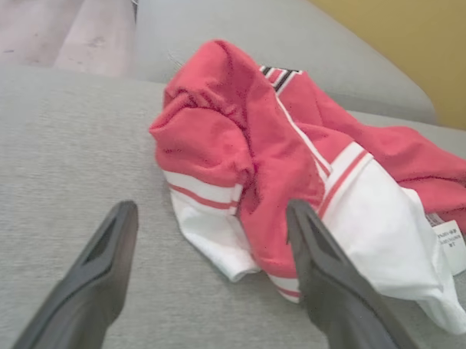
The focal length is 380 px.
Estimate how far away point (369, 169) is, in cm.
24.8
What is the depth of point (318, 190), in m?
0.206
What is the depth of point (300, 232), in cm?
9.6
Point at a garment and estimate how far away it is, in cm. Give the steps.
Position in the image: (262, 145)
Edge pixels: (150, 131), (437, 240)
Span in the image = sqrt((437 - 150)^2 + (240 - 131)^2) = 307 px
Real span: about 18.5 cm
Depth = focal length * real span / span in the image = 380 * 18.5 / 307 = 22.9 cm
